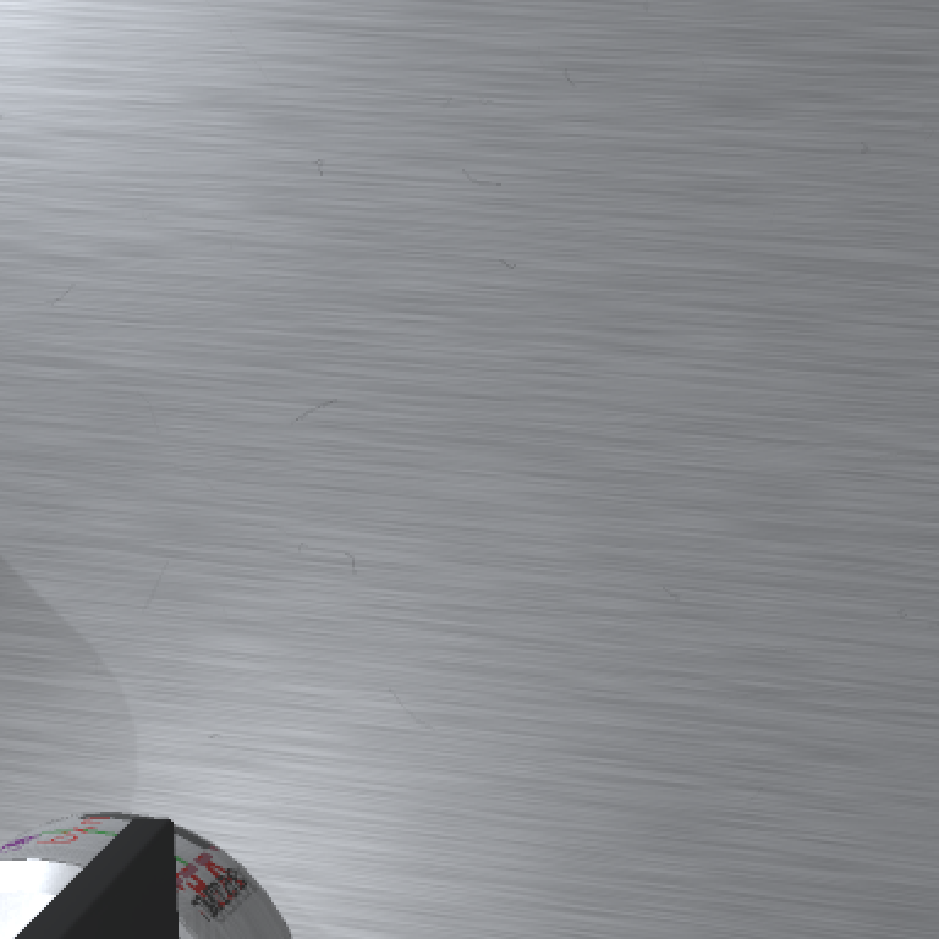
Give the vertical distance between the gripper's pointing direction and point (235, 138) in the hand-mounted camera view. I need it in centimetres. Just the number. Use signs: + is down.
-10.9
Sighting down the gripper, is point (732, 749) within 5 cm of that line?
yes
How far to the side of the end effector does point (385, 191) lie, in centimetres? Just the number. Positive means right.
-4.5
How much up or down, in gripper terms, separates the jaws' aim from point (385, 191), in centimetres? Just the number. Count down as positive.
-9.7
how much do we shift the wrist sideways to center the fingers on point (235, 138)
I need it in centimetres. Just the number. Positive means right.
-7.7
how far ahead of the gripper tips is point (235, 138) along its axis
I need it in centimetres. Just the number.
10.8
